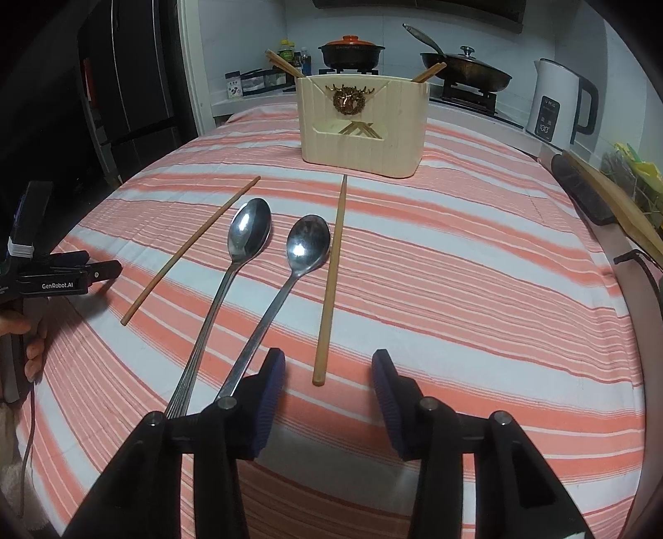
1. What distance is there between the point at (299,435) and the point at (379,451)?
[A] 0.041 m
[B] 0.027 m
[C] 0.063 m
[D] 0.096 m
[A]
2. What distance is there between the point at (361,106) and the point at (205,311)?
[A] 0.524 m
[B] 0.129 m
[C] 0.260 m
[C]
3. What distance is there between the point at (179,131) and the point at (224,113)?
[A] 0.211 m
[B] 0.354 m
[A]
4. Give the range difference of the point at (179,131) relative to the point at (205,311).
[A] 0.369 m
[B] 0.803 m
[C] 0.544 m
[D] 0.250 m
[C]
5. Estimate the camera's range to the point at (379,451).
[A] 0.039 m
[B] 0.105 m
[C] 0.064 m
[B]
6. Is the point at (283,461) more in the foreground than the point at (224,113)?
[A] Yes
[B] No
[A]
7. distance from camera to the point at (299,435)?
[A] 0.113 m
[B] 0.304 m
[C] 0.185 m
[A]
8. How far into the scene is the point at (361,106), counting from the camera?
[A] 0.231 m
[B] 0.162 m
[A]
